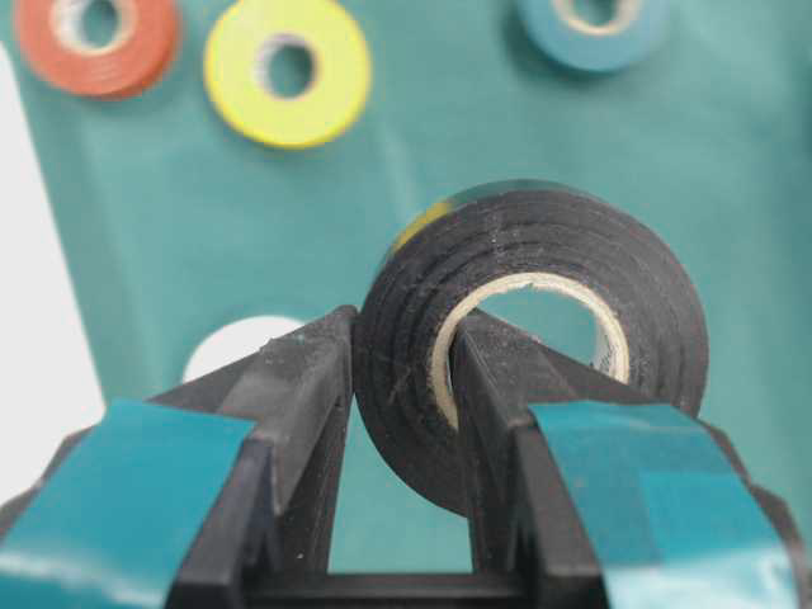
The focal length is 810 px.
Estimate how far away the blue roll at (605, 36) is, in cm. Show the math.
True size ~ 6.4 cm
Edge pixels: (529, 36), (664, 36)
Apparent size = 664 - 529 = 135 px
Depth = focal length * true size / apparent size = 810 * 6.4 / 135 = 38.4 cm
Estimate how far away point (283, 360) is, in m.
0.124
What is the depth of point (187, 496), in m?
0.080
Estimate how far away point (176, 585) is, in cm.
7.0
